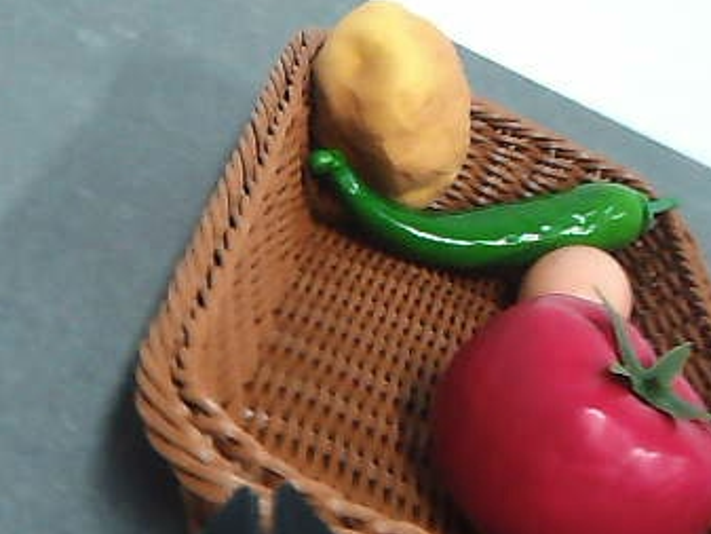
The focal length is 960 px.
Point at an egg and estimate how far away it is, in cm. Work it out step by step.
Position in the image: (577, 271)
Endpoints: (530, 268), (630, 286)
Apparent span = sqrt((630 - 530)^2 + (286 - 268)^2) = 102 px
Real span ≈ 4.0 cm
Distance from the camera = focal length * real span / apparent span = 960 * 4.0 / 102 = 37.6 cm
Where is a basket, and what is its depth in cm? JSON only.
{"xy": [300, 345], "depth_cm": 32.9}
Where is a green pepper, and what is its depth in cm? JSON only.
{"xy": [604, 214], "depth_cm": 41.0}
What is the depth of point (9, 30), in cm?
43.6
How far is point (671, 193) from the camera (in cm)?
66.5
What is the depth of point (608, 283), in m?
0.378
